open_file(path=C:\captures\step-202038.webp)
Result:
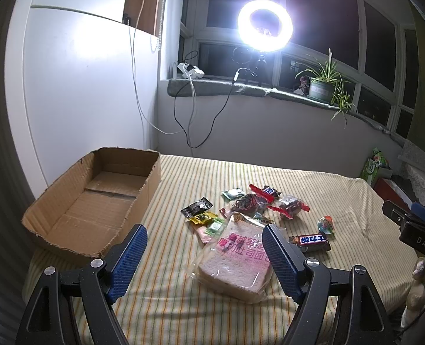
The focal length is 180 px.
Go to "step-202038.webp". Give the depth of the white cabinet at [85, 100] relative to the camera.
29.3 centimeters

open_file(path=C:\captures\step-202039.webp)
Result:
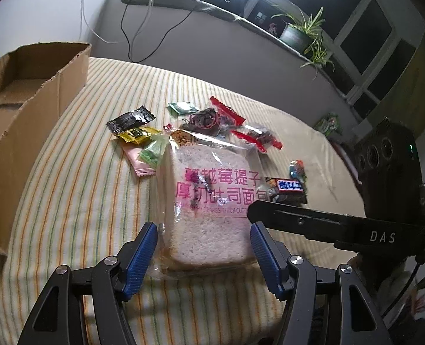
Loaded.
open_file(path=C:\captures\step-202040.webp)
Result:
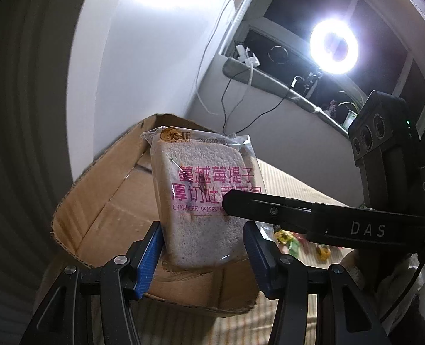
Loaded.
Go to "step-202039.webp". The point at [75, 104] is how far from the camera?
16.4 centimeters

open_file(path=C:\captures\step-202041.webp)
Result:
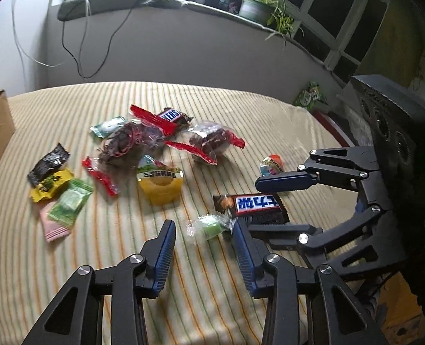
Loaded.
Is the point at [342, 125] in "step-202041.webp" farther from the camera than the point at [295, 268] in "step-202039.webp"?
yes

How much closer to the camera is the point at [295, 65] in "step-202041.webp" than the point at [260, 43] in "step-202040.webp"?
44.3 centimeters

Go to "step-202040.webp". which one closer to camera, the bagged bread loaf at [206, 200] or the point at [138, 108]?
the bagged bread loaf at [206, 200]

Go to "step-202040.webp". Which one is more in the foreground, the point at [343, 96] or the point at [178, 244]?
the point at [178, 244]

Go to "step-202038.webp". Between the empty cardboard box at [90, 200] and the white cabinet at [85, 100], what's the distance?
21.4 centimeters

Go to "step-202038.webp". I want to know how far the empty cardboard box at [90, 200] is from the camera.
28.8 centimeters

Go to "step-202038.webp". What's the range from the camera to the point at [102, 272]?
6.1 centimeters

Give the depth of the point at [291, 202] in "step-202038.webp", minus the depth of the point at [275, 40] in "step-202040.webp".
-77.1 centimeters

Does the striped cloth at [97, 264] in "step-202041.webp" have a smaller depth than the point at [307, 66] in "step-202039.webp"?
yes

